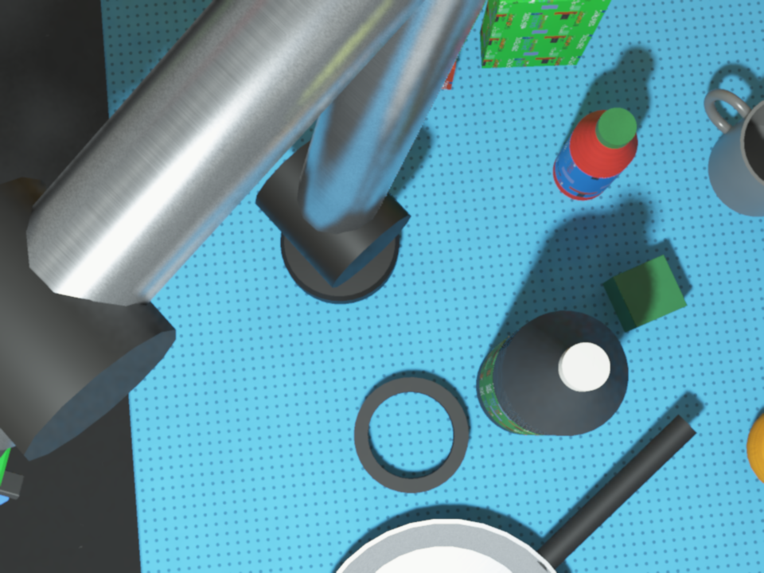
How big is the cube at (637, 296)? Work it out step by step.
Physical size ≈ 6.0 cm
Edges: (613, 307), (675, 280)
Apparent size = √((675 − 613)² + (307 − 280)²) = 68 px
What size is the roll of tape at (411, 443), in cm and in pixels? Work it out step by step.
Physical size ≈ 10.0 cm
Edges: (411, 377), (411, 493)
Apparent size = 493 − 377 = 116 px
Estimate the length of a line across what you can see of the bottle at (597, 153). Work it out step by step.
Physical size ≈ 5.2 cm
Edges: (571, 133), (621, 172)
Apparent size = √((621 − 571)² + (172 − 133)²) = 63 px
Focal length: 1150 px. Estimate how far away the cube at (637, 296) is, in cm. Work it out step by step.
Depth = focal length × physical size / apparent size = 1150 × 6.0 / 68 = 101.5 cm
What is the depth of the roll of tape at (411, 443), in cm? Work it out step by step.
Depth = focal length × physical size / apparent size = 1150 × 10.0 / 116 = 99.1 cm
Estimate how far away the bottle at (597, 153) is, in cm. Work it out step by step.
Depth = focal length × physical size / apparent size = 1150 × 5.2 / 63 = 94.9 cm
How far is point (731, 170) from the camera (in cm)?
100.0
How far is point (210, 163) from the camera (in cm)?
44.5
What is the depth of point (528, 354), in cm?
78.6
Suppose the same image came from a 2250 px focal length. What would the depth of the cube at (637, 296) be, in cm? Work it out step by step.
Depth = focal length × physical size / apparent size = 2250 × 6.0 / 68 = 198.5 cm
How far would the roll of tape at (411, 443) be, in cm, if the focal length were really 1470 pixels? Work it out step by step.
Depth = focal length × physical size / apparent size = 1470 × 10.0 / 116 = 126.7 cm
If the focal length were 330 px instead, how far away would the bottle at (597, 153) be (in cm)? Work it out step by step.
Depth = focal length × physical size / apparent size = 330 × 5.2 / 63 = 27.2 cm
